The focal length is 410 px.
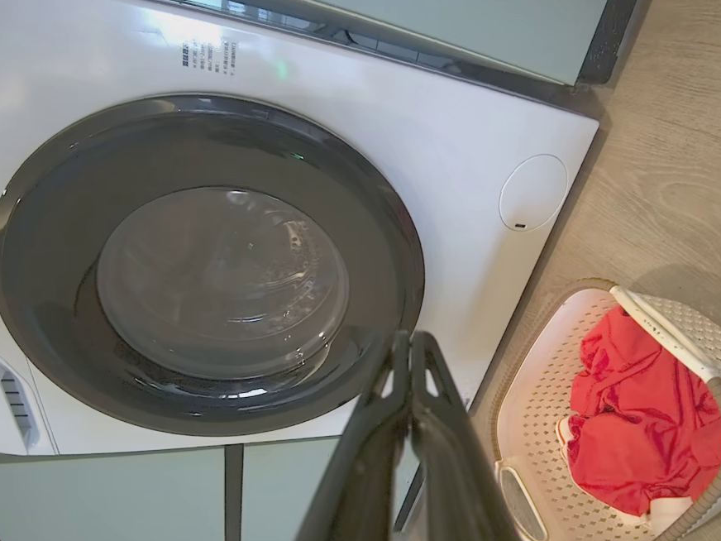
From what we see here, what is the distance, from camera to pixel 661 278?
1.490 ft

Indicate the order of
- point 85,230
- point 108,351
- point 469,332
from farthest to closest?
point 469,332 → point 108,351 → point 85,230

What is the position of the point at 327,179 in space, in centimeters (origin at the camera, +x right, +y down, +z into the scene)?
(-3.6, -9.8, 45.1)

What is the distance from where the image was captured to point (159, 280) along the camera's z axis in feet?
1.741

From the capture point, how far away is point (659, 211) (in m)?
0.464

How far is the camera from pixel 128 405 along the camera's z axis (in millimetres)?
565

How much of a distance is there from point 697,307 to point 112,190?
2.074 ft

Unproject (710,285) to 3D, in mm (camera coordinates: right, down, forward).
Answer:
(379, 16, 398)

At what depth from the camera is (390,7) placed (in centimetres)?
42.6

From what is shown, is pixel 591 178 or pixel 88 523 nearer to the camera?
pixel 591 178

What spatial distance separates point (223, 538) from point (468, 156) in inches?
34.34

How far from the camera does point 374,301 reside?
22.22 inches

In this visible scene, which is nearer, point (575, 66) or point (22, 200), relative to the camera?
point (22, 200)

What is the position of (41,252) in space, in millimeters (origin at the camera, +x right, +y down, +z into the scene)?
(-328, -18, 447)

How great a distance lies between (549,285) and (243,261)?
1.540 ft

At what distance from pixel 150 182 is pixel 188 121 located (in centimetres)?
8.1

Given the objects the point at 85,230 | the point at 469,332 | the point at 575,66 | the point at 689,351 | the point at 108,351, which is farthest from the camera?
the point at 469,332

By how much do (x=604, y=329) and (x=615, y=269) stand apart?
141 mm

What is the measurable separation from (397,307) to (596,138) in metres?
0.385

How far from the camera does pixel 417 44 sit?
44.8 centimetres

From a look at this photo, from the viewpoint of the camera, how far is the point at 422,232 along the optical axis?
55.0 cm

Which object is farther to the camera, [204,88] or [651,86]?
[651,86]

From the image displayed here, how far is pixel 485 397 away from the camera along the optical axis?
2.555 feet
